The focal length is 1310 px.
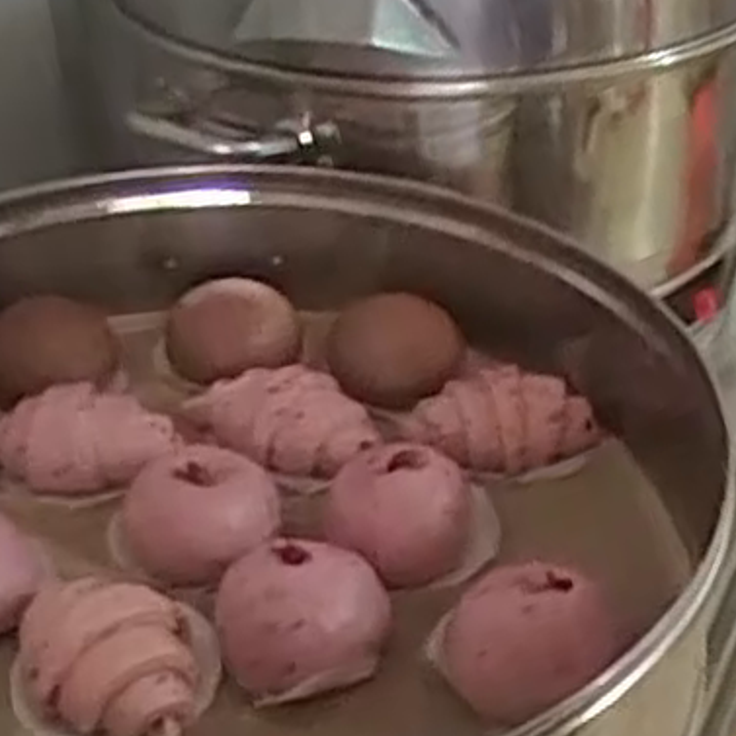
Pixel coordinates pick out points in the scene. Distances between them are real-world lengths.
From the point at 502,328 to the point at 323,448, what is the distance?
0.196m

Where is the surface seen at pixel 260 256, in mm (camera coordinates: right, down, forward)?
(-70, -73, 861)

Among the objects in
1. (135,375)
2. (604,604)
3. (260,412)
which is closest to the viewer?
(604,604)

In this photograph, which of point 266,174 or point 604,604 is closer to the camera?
point 604,604

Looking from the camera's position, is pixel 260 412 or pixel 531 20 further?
pixel 531 20

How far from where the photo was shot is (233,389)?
2.474ft

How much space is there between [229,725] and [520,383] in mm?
256

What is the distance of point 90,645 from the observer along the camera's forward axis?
0.589 m

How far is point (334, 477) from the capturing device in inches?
28.25

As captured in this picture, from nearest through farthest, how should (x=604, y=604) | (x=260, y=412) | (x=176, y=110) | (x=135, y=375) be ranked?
1. (x=604, y=604)
2. (x=260, y=412)
3. (x=135, y=375)
4. (x=176, y=110)

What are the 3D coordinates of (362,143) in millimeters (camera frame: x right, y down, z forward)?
(-4, -144, 845)

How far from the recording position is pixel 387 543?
661 mm

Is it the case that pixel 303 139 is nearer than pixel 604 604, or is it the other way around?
pixel 604 604

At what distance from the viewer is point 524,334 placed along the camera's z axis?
0.862m

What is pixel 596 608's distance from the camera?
583mm

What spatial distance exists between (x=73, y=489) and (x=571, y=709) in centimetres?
34.8

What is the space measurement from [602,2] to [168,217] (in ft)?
1.027

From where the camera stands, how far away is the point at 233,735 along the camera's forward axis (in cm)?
59.8

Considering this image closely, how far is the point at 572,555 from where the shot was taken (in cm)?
68.2

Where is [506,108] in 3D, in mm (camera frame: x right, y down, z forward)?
(90, -169, 855)

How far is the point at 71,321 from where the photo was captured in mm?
783

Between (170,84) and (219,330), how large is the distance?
196 millimetres

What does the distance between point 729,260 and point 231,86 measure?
40.4 cm
